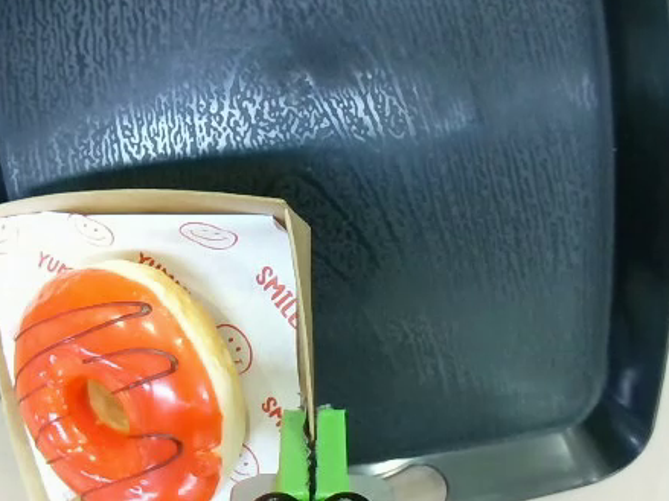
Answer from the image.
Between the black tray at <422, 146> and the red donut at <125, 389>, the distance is 5.3 inches.
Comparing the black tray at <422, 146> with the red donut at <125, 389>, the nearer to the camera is the red donut.
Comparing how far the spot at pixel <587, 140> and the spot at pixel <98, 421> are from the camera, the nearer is the spot at pixel <98, 421>.
